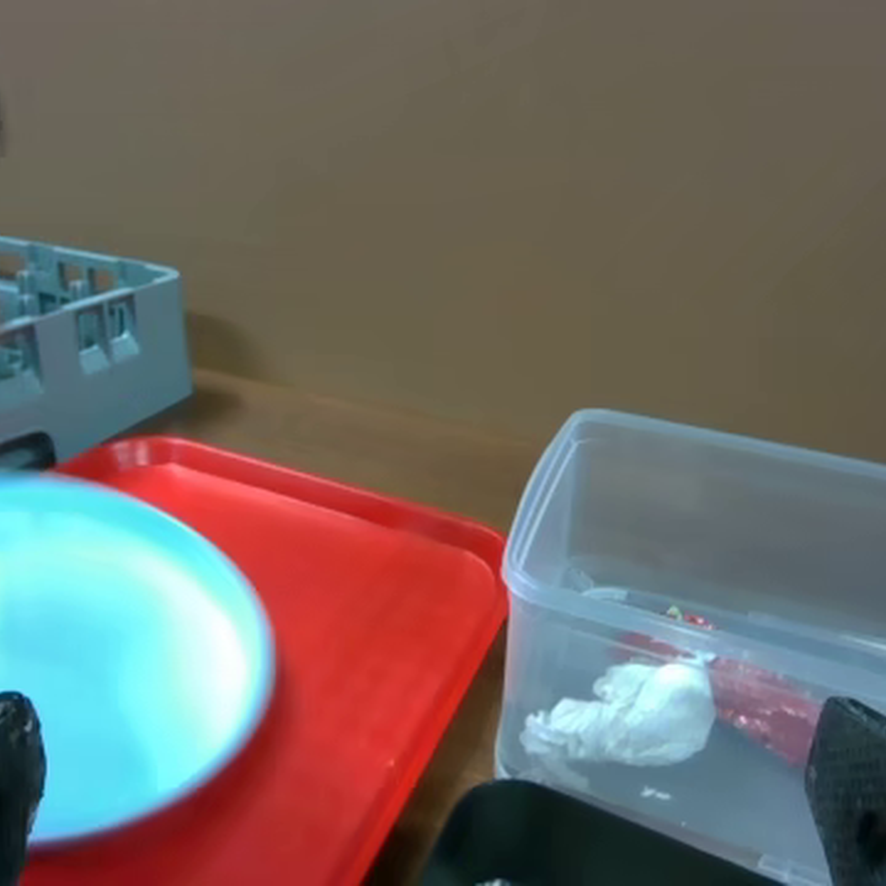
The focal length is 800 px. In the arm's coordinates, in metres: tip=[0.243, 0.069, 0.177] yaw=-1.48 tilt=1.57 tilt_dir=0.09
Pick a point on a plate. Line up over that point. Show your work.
Plate: pixel (35, 589)
Spot straight below the gripper: below the image
Error right in the image ~ -0.169 m
Error up in the image ~ 0.235 m
Image right, in the arm's axes = (cos(yaw), sin(yaw)) = (cos(-1.48), sin(-1.48)) = (0.091, -0.996)
Image up, in the arm's axes = (-sin(yaw), cos(yaw)) = (0.996, 0.091)
Move = error right * image right + error up * image up = -0.169 * (0.091, -0.996) + 0.235 * (0.996, 0.091) = (0.219, 0.190) m
New position = tip + move = (0.243, 0.069) + (0.219, 0.190) = (0.462, 0.259) m
Distance to move = sqrt(0.219**2 + 0.190**2) = 0.290 m
Lined up before the move (within 0.02 m)? 0.290 >= 0.02, so no
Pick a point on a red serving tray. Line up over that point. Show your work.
Red serving tray: pixel (370, 567)
Spot straight below the gripper: below the image
Error right in the image ~ -0.017 m
Error up in the image ~ 0.308 m
Image right, in the arm's axes = (cos(yaw), sin(yaw)) = (cos(-1.48), sin(-1.48)) = (0.091, -0.996)
Image up, in the arm's axes = (-sin(yaw), cos(yaw)) = (0.996, 0.091)
Move = error right * image right + error up * image up = -0.017 * (0.091, -0.996) + 0.308 * (0.996, 0.091) = (0.305, 0.045) m
New position = tip + move = (0.243, 0.069) + (0.305, 0.045) = (0.548, 0.114) m
Distance to move = sqrt(0.305**2 + 0.045**2) = 0.308 m
Lined up before the move (within 0.02 m)? 0.308 >= 0.02, so no
